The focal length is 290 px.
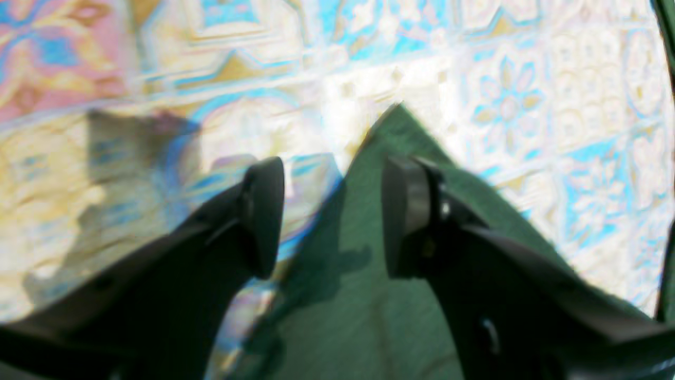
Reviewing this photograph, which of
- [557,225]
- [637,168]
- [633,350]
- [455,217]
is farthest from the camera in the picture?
[637,168]

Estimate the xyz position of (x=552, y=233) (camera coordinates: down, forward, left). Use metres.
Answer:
(0.032, 0.225, -0.166)

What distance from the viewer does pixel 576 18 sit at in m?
0.219

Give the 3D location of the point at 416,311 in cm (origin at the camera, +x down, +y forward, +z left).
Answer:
(7.9, 18.9, -4.9)

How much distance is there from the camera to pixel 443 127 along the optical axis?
7.39 inches

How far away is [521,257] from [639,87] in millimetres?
307

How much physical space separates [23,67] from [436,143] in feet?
0.690

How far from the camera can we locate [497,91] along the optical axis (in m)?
0.200

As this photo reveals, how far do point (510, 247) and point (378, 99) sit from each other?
0.417 feet

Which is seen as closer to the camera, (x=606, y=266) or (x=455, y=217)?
(x=455, y=217)

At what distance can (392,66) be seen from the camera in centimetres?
17.4

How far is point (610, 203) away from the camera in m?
0.246

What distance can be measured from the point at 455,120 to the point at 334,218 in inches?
4.10

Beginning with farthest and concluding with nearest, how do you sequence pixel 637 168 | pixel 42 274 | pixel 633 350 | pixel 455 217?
pixel 637 168 > pixel 42 274 > pixel 455 217 > pixel 633 350

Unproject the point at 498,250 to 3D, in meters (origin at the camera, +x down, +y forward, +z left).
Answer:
(0.013, 0.066, -0.036)

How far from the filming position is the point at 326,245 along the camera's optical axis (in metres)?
0.167

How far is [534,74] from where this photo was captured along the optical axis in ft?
0.688

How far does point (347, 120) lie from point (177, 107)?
88 mm

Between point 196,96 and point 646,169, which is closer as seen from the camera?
point 196,96

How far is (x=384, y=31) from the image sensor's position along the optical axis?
0.560 ft

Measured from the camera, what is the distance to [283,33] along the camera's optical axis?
0.153 metres

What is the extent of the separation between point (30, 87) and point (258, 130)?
9.6 centimetres
